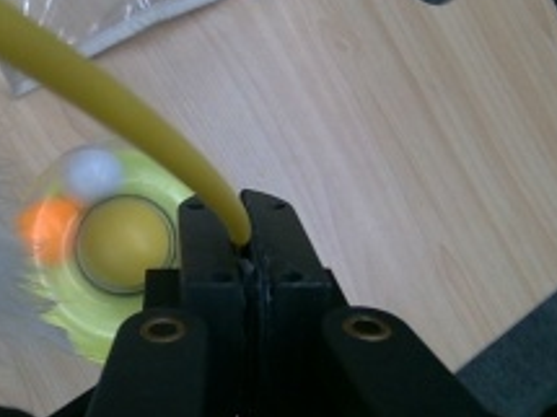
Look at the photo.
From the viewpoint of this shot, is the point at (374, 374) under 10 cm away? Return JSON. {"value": true}
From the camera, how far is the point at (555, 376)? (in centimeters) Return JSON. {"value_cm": 132.4}
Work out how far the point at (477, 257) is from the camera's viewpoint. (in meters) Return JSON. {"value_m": 0.438}
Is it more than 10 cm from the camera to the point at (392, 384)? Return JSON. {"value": false}
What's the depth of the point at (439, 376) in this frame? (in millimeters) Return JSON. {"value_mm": 68}
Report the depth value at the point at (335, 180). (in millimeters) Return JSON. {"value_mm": 398}
